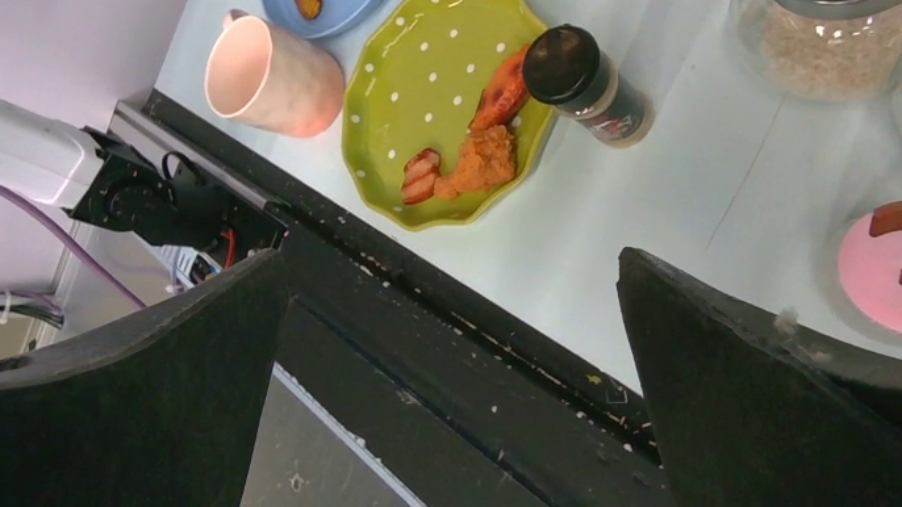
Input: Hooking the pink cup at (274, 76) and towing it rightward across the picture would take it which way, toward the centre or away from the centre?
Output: toward the centre
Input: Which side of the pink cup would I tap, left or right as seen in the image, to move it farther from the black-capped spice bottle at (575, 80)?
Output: right
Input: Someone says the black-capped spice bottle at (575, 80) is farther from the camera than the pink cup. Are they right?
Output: no
